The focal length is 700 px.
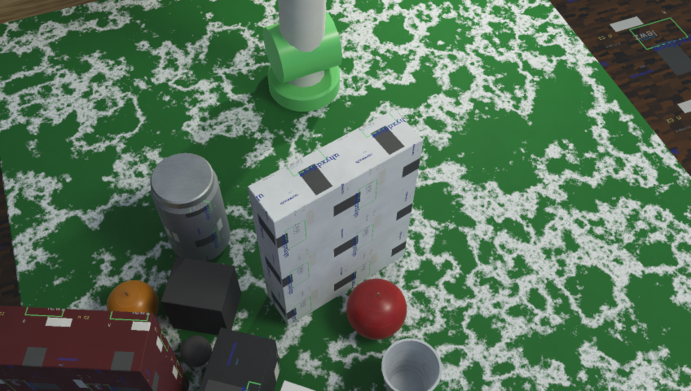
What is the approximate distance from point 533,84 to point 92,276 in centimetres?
76.1

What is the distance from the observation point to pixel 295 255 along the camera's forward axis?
0.798m

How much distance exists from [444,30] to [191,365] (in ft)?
2.391

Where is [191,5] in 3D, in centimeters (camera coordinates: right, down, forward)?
(-28.0, -34.7, 128.2)

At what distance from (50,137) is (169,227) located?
1.091 ft

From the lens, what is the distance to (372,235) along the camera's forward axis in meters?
0.884

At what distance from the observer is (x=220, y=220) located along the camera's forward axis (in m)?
0.940

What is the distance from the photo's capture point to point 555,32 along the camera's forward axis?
125.3 cm

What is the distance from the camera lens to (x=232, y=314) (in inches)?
36.43

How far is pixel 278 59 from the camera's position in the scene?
1065 millimetres

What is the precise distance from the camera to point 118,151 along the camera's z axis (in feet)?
3.597

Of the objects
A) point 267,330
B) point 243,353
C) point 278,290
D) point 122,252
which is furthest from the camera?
point 122,252

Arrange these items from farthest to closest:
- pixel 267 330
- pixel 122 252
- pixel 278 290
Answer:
pixel 122 252, pixel 267 330, pixel 278 290

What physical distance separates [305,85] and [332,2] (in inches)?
9.67

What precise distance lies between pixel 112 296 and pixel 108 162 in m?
0.266

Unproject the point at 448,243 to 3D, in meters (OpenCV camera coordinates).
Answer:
(0.148, 0.070, 1.011)

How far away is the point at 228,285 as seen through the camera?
879 millimetres

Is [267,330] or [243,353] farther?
[267,330]

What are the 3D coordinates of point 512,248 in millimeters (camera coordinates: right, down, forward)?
(240, 77, 1008)

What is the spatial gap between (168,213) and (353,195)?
25.4 cm

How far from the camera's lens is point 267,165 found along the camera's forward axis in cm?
108.4

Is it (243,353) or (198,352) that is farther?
(198,352)

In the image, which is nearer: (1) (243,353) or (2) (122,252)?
(1) (243,353)
